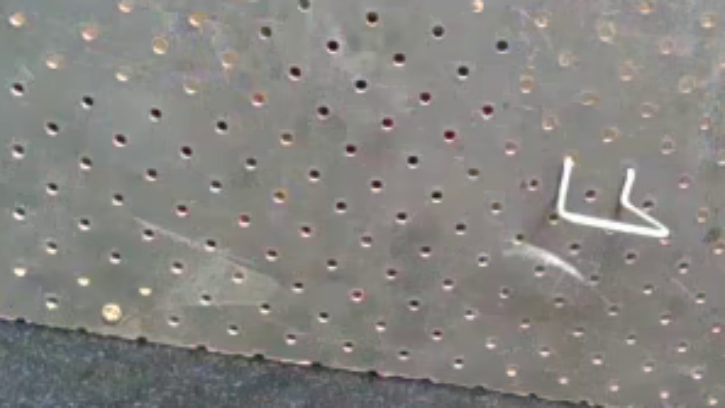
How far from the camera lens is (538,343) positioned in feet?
1.182

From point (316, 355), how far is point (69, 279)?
112mm

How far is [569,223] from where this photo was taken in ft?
1.111

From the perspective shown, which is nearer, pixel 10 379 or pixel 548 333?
pixel 10 379

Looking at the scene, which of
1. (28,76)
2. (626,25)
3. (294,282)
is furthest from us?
(294,282)

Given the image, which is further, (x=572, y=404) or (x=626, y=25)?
(x=572, y=404)

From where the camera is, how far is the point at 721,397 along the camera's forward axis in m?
0.366

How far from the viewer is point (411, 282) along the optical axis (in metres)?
0.352

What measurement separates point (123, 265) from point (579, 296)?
0.202m

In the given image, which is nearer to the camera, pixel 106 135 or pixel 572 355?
pixel 106 135

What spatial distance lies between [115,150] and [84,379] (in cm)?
9.6

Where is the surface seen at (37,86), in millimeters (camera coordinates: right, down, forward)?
(-125, -44, 329)

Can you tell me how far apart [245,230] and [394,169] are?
69 mm

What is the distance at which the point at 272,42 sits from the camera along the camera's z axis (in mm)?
319

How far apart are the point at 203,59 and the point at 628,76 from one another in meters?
0.167

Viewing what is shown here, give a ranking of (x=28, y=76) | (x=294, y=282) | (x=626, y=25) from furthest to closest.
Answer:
(x=294, y=282), (x=28, y=76), (x=626, y=25)

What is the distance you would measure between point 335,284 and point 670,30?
0.571 ft

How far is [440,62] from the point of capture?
317mm

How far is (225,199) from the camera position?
1.120 feet

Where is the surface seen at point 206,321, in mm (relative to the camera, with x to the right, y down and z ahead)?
(-69, 53, 362)

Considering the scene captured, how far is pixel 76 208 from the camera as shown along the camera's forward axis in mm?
346

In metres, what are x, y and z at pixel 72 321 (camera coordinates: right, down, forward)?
(-0.128, 0.053, 0.364)

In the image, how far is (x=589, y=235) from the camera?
0.340 m
